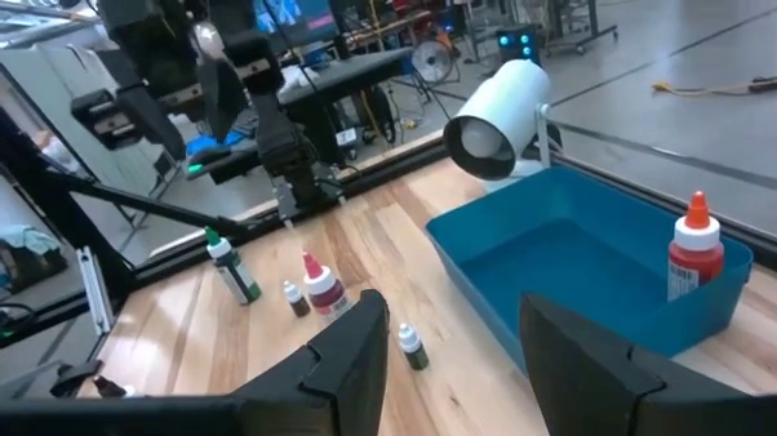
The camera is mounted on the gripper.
> If every pixel's x were replaced by width minus x, which side would the blue tray at 558,237 land on, right or left?
A: right
B: left
B
> Were the blue tray at 558,237 exchanged with an item placed at the very middle of the picture, in which direction, right or left, would the item be carried?
A: left
B: right
B
> From the camera's view, which way would the orange-tipped bottle at 695,249 have to be slid to move it toward the gripper, right or left?
A: right
B: left
B
> If you guide a person sharing the camera's view toward the orange-tipped bottle at 695,249 by clock directions, with 12 straight ahead, is it closer to 9 o'clock or 3 o'clock?
A: 9 o'clock
B: 3 o'clock
B
